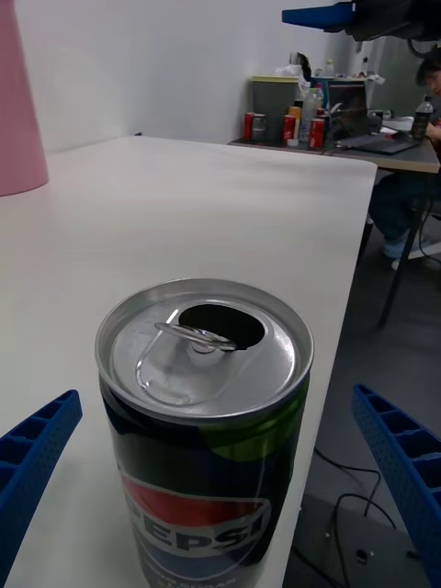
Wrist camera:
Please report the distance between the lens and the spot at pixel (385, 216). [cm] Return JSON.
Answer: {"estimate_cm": 188}
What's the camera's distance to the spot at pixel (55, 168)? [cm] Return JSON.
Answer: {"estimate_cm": 63}
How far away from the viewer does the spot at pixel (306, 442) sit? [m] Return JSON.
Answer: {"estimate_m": 0.18}
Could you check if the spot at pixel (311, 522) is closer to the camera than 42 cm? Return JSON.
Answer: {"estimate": false}
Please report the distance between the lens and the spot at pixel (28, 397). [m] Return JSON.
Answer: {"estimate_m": 0.20}
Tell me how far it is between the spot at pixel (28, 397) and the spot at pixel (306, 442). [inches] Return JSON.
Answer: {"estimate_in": 6}
